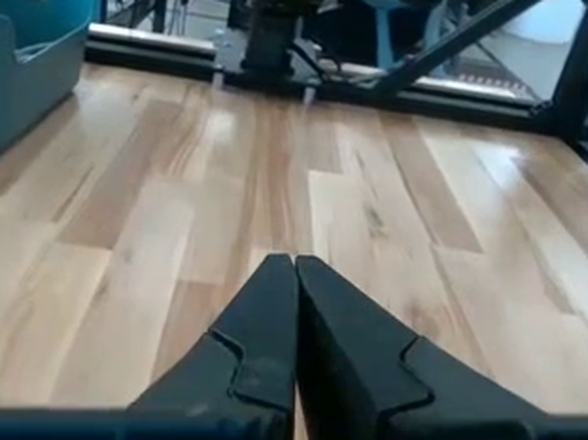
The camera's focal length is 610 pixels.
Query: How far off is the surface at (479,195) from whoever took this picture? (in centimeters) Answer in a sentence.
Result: Looking through the camera, the surface at (479,195) is about 58.1 cm away.
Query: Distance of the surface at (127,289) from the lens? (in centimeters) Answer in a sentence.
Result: The camera is separated from the surface at (127,289) by 36.3 cm.
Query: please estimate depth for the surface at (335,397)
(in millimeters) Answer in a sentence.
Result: The surface at (335,397) lies at roughly 78 mm from the camera.
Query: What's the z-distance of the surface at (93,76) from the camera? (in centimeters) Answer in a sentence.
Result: The estimated depth of the surface at (93,76) from the camera is 68.5 cm.
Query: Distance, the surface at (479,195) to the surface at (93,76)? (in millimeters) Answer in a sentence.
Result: The direct distance between the surface at (479,195) and the surface at (93,76) works out to 439 mm.
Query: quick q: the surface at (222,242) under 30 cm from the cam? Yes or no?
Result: no
